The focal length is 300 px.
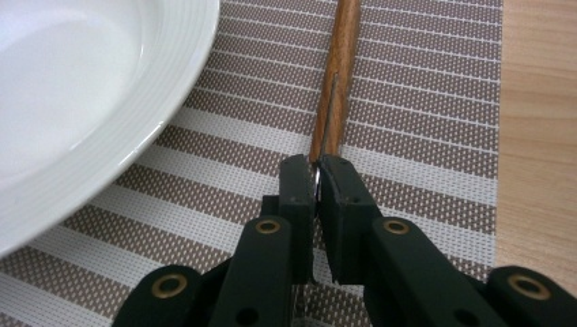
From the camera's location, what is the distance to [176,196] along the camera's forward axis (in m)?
0.123

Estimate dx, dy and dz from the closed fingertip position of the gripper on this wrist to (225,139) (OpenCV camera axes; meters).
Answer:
(-0.037, -0.017, 0.021)

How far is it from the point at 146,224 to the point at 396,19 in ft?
0.519

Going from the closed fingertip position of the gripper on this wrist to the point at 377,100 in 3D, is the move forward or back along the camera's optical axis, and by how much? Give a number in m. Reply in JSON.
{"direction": "forward", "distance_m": 0.023}

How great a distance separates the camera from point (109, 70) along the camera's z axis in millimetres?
149

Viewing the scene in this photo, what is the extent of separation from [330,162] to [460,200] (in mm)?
60

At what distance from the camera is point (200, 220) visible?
0.118 meters

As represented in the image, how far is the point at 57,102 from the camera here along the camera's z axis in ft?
0.468

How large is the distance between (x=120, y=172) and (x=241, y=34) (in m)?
0.105

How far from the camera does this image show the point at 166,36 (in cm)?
12.4

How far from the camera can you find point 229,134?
134mm

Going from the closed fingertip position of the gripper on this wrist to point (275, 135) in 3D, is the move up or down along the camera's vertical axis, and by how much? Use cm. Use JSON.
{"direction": "up", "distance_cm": 1.9}

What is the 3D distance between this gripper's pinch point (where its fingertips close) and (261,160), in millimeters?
26

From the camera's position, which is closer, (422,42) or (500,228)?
(500,228)

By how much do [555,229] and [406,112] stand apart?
6.9 cm

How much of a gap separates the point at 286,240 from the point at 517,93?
13.3cm

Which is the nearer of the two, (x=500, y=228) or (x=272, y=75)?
(x=500, y=228)

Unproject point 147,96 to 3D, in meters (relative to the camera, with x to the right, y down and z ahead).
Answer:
(-0.052, -0.025, 0.108)

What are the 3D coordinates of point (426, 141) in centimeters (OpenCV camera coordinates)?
(5.9, -0.9, 12.5)

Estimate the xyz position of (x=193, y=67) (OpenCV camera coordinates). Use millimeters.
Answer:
(-33, -34, 105)

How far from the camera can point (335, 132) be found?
0.103m

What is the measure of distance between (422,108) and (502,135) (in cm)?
3.4

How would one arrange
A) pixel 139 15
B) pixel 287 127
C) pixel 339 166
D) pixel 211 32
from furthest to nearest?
pixel 139 15 > pixel 287 127 > pixel 211 32 > pixel 339 166

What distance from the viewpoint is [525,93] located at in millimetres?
132

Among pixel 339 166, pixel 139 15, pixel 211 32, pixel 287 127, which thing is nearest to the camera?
pixel 339 166

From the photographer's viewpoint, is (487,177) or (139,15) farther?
(139,15)

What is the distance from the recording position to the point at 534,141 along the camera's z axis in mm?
122
